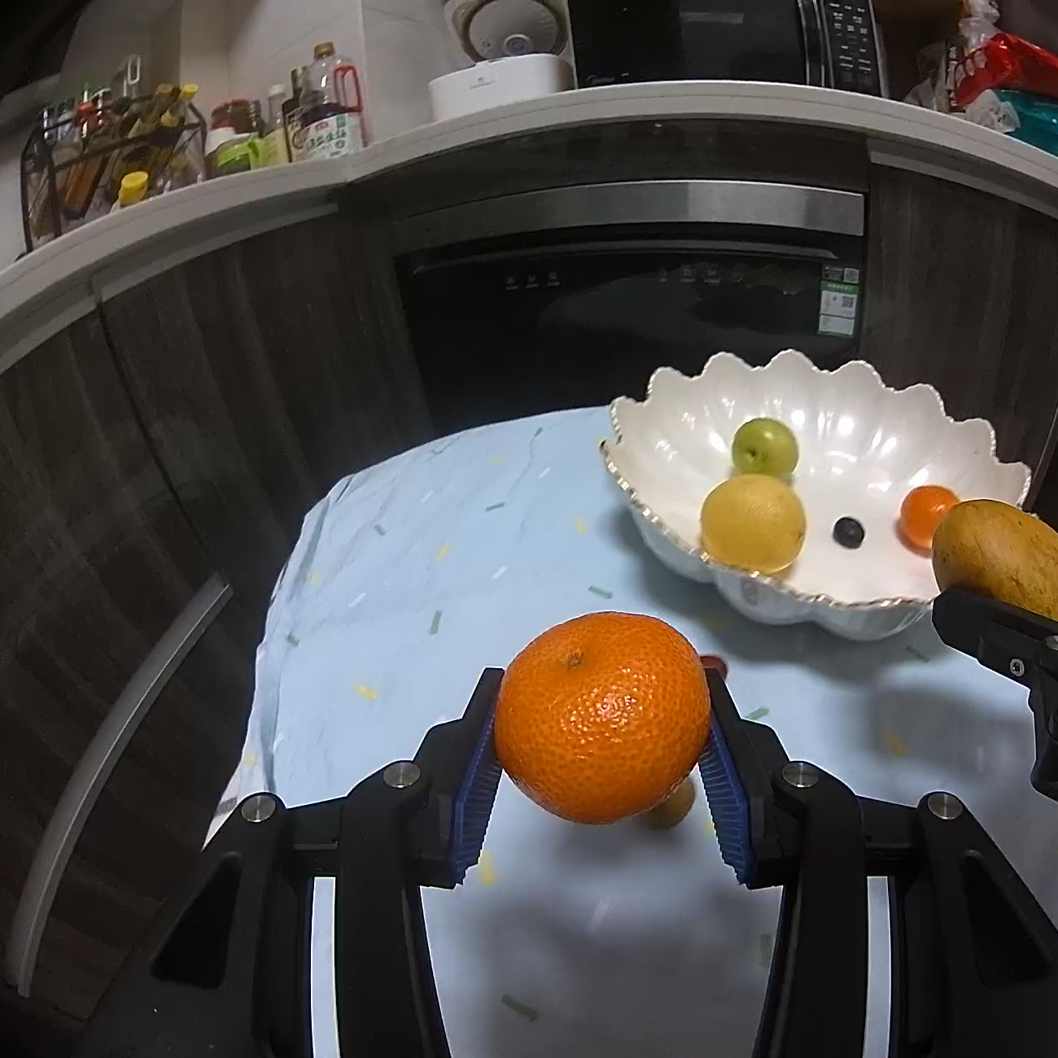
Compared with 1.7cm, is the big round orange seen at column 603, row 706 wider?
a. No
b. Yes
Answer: b
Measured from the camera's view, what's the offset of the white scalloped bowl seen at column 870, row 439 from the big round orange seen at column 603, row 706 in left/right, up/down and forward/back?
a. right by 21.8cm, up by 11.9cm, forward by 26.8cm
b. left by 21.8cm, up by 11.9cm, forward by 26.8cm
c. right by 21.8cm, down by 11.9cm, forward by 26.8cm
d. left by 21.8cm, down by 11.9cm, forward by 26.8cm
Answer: a
